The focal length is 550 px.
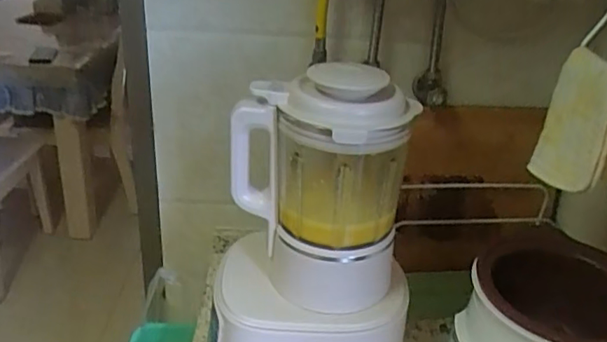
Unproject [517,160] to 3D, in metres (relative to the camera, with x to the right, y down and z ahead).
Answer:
(0.347, -0.017, 0.889)

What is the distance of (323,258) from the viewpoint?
0.597m

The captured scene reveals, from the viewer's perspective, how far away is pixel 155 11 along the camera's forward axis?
812mm

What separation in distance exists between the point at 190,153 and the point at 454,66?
452 millimetres

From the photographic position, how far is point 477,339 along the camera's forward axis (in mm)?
648

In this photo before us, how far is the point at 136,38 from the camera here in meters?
0.931

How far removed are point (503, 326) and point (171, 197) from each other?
0.569m

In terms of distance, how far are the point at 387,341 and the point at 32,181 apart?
6.630 ft

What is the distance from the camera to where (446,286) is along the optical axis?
34.41 inches

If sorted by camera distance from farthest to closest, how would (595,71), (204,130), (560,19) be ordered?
1. (204,130)
2. (560,19)
3. (595,71)

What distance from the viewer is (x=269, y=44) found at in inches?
33.67

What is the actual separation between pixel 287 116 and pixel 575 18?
0.526m

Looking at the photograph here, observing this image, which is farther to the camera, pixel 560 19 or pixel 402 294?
pixel 560 19

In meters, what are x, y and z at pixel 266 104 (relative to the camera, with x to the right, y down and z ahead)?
(-0.039, -0.069, 0.571)

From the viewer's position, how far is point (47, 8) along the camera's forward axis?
2.515 m

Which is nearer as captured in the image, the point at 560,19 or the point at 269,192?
the point at 269,192

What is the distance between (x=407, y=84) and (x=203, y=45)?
329 millimetres

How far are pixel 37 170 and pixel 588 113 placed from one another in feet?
7.102

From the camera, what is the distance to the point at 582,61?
0.574 meters

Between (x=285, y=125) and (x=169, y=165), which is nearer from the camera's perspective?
(x=285, y=125)

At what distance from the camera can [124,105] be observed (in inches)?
84.71

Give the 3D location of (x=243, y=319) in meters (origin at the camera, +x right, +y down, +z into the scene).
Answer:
(-0.066, 0.164, 0.612)

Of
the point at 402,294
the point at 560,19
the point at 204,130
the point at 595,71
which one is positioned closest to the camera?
the point at 595,71
